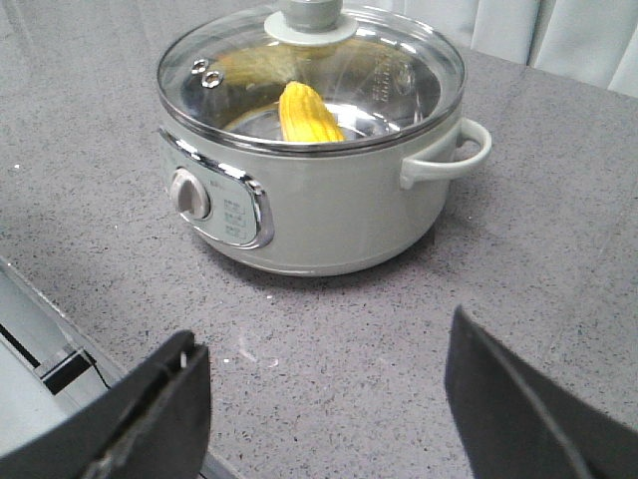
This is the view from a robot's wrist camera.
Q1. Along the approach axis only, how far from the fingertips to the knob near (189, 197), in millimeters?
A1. 241

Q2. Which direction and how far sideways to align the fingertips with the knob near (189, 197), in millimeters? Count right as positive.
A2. -96

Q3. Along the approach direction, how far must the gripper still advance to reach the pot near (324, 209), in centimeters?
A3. 21.7

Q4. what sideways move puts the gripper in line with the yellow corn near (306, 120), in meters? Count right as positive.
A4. -0.013

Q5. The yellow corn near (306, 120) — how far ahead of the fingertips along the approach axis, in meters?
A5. 0.322

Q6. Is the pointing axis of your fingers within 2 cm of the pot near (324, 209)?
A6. no

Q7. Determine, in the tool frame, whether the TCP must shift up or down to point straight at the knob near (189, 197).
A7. down

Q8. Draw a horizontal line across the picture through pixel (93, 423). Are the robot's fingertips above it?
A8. yes

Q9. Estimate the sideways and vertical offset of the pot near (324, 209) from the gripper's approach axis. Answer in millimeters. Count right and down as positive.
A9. [1, 34]

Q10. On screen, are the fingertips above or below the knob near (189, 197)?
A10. below

